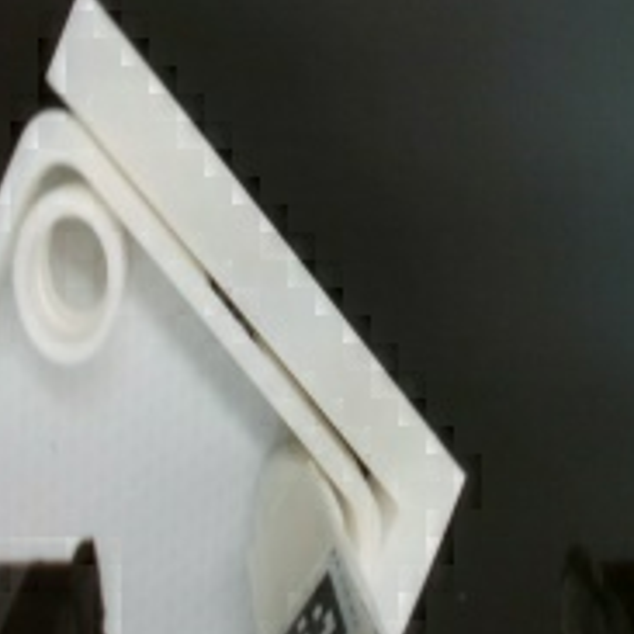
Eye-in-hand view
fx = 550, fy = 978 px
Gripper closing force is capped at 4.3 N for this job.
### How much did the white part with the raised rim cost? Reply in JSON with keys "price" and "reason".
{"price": null, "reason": "can't tell the price from a photo"}

### For the log: distance between the round corner socket near x=74, y=265 and point x=580, y=379? Answer in cm.
22.2 cm.

### Give me the depth of the round corner socket near x=74, y=265. Answer in cm.
19.9 cm.

### Point x=337, y=365 — depth? Answer in cm.
20.4 cm.

### Let me know the depth of point x=580, y=379. Answer in cm.
26.0 cm.

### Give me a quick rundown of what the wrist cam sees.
Pale, off-white parts fill the left side against a dark, plain background. There's a flat panel with a raised rim, a round hollow piece in its corner, a straight strip along its edge and a rounded piece near a black-and-white printed marker. Dark gripper tips show at the bottom left and bottom right, and the picture is a bit blurry.

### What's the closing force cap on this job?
4.3 N

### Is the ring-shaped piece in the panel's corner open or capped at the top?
It's open at the top.

